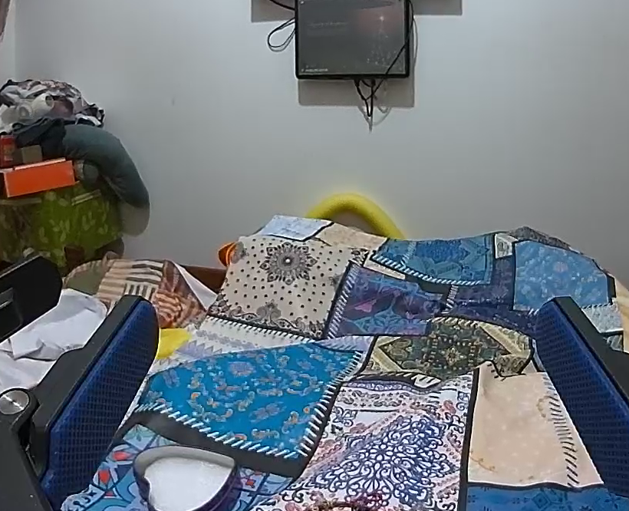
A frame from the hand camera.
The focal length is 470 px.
(1) What distance separates the purple heart-shaped tin at pixel 182,494 from the camera in centimetres? Answer in a sentence.
Solution: That's 37.8 cm.
(2) Depth of point 566,55 from the viewer in centimetres? Tell me briefly.
Solution: 134.4 cm from the camera.
(3) How far away from the viewer does point 342,241 sit in centimetres? Answer in a sentence.
Solution: It's roughly 102.3 cm from the lens.
(4) Between point 242,20 and point 566,55, how far is it in centimetres? Tell me briefly.
Solution: approx 118.5 cm
(5) For this image, determine the depth of point 402,413. Use centimetres. Tell me briefly.
Solution: 47.1 cm or so.
(6) Find the depth of point 188,436. Use centimetres. Tell me briefly.
Solution: 48.3 cm.
(7) What's the z-distance of point 195,112 from the camera in centimetres? Tell me briefly.
Solution: 175.5 cm from the camera.
